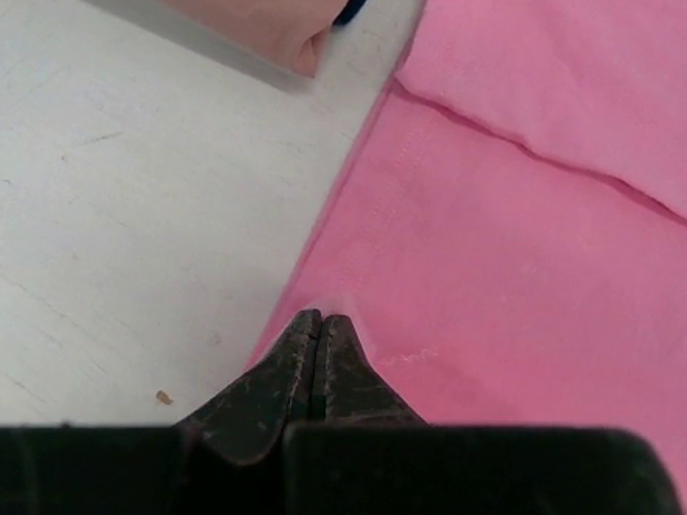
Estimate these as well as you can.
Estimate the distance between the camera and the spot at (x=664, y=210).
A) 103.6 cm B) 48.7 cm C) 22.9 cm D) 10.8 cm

C

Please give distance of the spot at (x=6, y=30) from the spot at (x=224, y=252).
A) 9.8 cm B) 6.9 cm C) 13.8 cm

C

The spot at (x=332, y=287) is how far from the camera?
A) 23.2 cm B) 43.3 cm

A

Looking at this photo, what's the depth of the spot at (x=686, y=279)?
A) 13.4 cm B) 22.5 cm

B

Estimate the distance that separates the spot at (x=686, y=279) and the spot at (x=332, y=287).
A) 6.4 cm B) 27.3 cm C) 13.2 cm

C

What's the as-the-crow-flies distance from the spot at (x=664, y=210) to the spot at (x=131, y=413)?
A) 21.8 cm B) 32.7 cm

A

